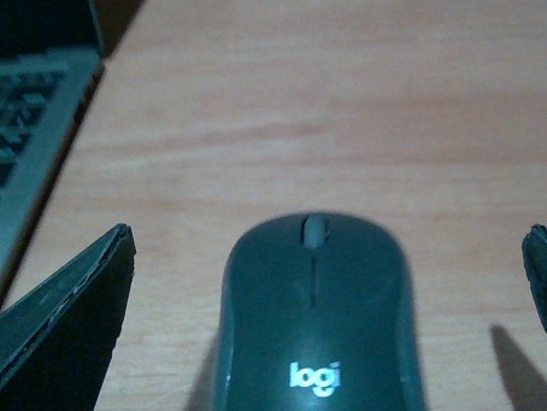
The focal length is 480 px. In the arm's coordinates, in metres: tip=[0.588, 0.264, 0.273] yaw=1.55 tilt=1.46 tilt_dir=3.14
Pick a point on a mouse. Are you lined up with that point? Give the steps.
Mouse: at (313, 324)
Going straight down, the gripper lands at: (330, 299)
Error right in the picture ≈ -0.004 m
Error up in the picture ≈ -0.007 m
Picture right, in the arm's axes = (cos(yaw), sin(yaw)) = (cos(1.55), sin(1.55)) = (0.021, 1.000)
Picture up, in the arm's axes = (-sin(yaw), cos(yaw)) = (-1.000, 0.021)
Move = error right × picture right + error up × picture up = -0.004 × (0.021, 1.000) + (-0.007) × (-1.000, 0.021) = (0.007, -0.004) m
New position = tip + move = (0.588, 0.264) + (0.007, -0.004) = (0.595, 0.260) m
Distance to move = √(0.007² + (-0.004)²) = 0.008 m
Lined up (within 0.02 m)? 0.008 < 0.02, so yes
